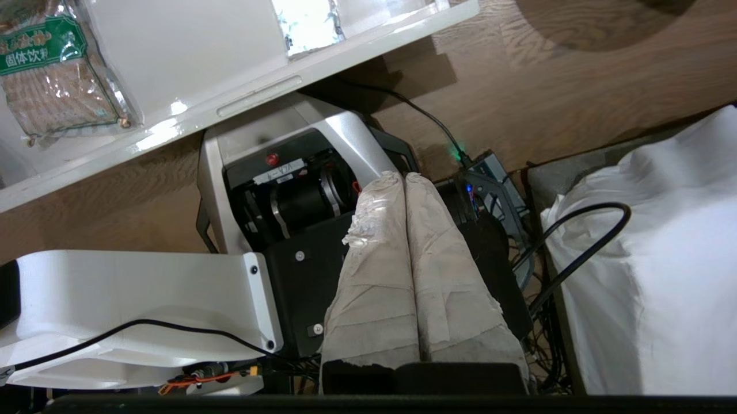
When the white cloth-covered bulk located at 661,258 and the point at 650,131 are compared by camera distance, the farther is the point at 650,131.
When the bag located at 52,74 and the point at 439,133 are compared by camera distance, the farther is the point at 439,133.
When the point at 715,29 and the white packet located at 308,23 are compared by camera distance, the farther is the point at 715,29.
